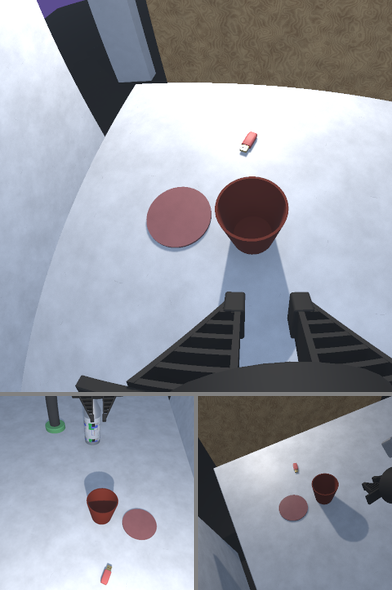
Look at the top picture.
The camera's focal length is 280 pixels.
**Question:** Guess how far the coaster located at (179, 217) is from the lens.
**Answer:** 41.6 centimetres

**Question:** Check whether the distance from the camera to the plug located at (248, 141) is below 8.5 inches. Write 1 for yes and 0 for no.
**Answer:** 0

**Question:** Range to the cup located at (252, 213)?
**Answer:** 38.9 centimetres

